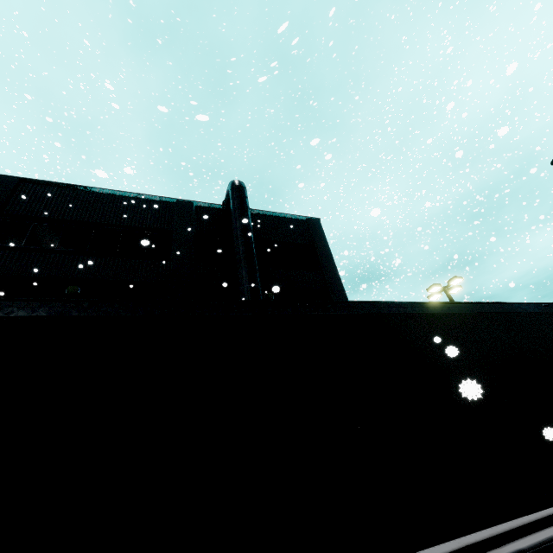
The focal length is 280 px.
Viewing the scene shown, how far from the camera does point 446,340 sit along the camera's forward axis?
14.7 feet

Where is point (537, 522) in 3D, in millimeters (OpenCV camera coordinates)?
(5815, 5487, 6172)

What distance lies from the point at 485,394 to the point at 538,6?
977 centimetres

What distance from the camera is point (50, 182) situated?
1349 centimetres

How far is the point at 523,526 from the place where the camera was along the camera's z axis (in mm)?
6027

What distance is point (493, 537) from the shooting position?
573 centimetres

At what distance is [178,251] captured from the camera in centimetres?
1331

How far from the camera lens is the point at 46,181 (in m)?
13.4

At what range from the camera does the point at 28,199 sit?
12.8 m

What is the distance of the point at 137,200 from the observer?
583 inches

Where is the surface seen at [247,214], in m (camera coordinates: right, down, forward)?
(-1.45, -3.10, 13.89)

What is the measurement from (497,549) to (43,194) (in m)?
19.7

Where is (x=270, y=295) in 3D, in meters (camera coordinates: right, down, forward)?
(-0.31, 0.90, 13.40)

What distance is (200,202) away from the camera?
15.8m
